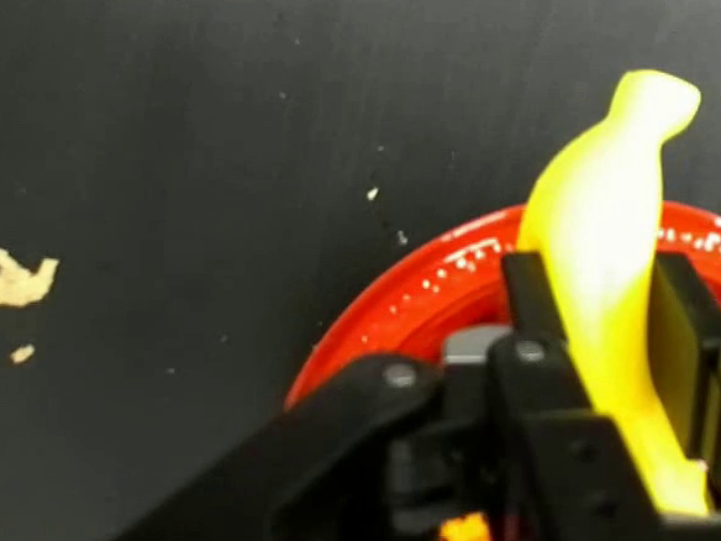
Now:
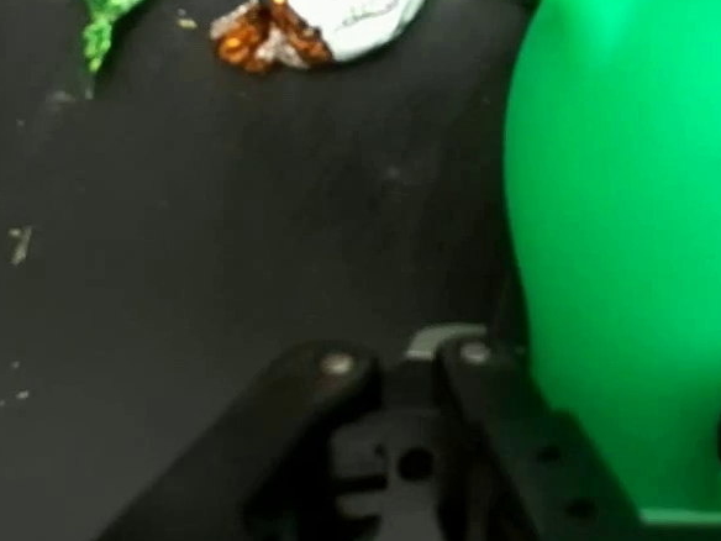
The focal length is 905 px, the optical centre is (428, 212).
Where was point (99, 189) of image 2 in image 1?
out of view
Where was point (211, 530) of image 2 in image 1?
on the gripper
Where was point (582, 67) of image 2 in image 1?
out of view
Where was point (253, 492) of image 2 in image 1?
on the gripper
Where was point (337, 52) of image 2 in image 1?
out of view
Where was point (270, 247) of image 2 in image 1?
out of view
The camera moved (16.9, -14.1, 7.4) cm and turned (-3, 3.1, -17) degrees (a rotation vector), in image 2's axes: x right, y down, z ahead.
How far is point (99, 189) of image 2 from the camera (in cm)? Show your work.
In image 1: out of view, so can't triangulate
Estimated depth ≈ 18.2 cm
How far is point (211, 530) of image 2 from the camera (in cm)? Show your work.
In image 1: it moves with the camera, so can't triangulate
Estimated depth ≈ 9.1 cm
